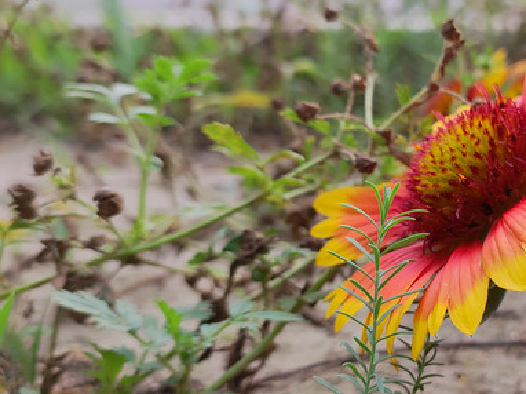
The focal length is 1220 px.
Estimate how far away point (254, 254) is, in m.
0.21
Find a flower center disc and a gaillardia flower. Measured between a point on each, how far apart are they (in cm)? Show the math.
Flower center disc: pixel (472, 171), depth ≈ 19.1 cm
Gaillardia flower: pixel (504, 186), depth ≈ 18.9 cm
Offset in the image plane ≈ 0.5 cm
Depth offset = 19.1 - 18.9 = 0.2 cm
Total distance = √(offset in the image plane² + depth offset²) = √(0.5² + 0.2²) = 0.5 cm
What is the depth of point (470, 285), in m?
0.17
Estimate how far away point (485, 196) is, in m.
0.19
